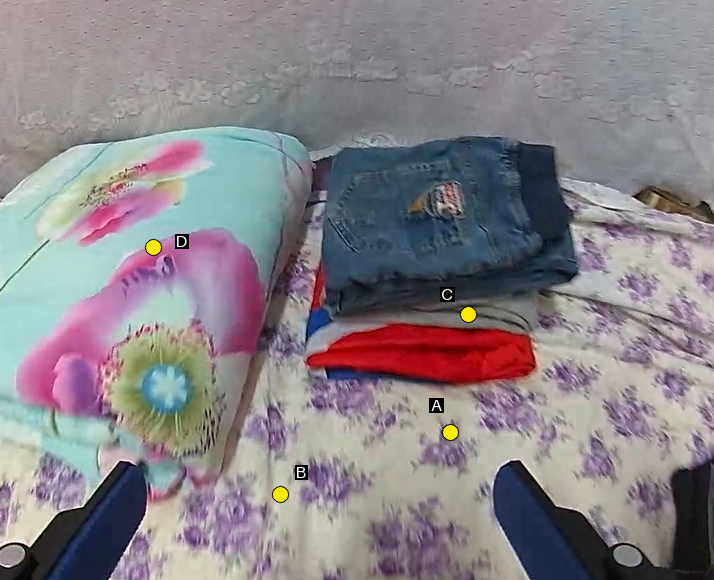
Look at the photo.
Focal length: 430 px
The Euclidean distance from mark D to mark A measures 31.3 cm.
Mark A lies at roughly 36.3 cm from the camera.
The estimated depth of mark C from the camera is 41.0 cm.
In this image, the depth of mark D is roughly 34.1 cm.
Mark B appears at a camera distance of 30.4 cm.
